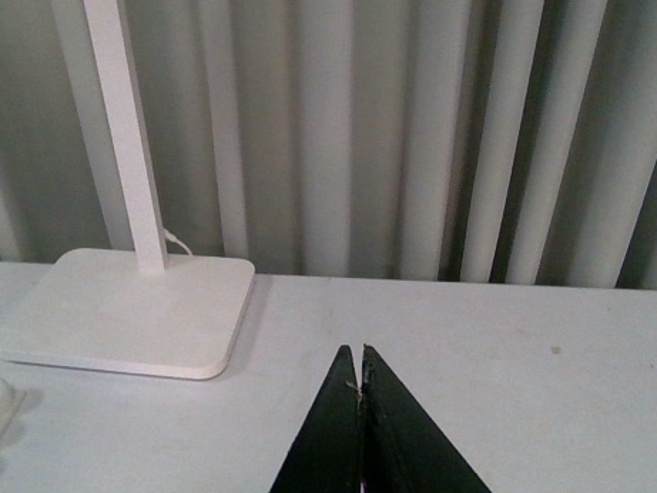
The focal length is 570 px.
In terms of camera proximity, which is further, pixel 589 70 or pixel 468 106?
pixel 468 106

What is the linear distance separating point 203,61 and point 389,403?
1.625ft

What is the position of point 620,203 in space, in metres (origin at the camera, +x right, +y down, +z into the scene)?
(0.260, -0.039, 0.518)

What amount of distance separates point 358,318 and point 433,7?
273 millimetres

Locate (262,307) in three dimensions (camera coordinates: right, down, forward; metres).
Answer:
(-0.061, 0.056, 0.524)

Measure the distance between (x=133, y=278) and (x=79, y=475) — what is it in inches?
8.03

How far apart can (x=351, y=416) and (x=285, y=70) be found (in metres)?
0.483

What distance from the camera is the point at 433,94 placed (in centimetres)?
50.3

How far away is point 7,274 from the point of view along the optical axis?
0.557 metres

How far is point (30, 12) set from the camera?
0.506m

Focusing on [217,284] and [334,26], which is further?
[217,284]

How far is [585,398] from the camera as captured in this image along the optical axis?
1.451 feet

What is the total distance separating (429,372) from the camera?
1.510ft

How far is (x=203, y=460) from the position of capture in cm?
38.2

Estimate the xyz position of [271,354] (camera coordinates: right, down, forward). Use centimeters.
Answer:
(-4.7, 8.9, 47.0)

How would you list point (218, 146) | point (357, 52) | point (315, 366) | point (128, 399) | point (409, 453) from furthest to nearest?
point (218, 146), point (357, 52), point (315, 366), point (128, 399), point (409, 453)

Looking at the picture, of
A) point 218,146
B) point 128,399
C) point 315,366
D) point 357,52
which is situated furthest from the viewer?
point 218,146

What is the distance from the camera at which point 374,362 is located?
9.7cm

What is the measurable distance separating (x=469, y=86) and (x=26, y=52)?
1.385 feet

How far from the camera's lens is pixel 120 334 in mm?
463

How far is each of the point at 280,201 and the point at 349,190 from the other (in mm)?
80

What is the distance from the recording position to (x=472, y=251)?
0.568 m

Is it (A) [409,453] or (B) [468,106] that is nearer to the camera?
(A) [409,453]
